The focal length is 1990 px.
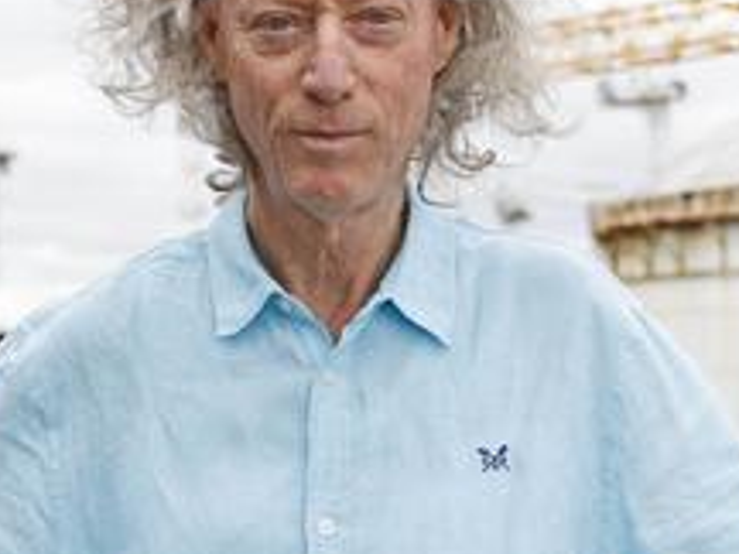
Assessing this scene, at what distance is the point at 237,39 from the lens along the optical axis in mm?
1649

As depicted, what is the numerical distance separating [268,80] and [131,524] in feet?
1.28

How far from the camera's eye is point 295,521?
1634 mm

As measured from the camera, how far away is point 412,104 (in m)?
1.66

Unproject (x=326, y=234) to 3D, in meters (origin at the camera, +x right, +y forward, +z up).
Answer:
(-0.04, 1.69, 0.04)

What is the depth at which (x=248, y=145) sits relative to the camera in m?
1.73

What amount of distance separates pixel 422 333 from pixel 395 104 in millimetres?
191

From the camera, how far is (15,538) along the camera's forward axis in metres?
1.73

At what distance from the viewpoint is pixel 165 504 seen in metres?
1.67

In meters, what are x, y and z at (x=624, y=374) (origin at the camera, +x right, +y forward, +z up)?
(0.21, 1.65, -0.08)

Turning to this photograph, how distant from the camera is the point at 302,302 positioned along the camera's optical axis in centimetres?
170

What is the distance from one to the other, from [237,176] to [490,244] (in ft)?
0.89

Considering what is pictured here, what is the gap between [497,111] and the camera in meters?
1.86

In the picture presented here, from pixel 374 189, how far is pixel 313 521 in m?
0.28

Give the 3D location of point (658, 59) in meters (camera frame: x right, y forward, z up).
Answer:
(6.68, 46.09, 5.02)

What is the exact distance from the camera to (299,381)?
167cm
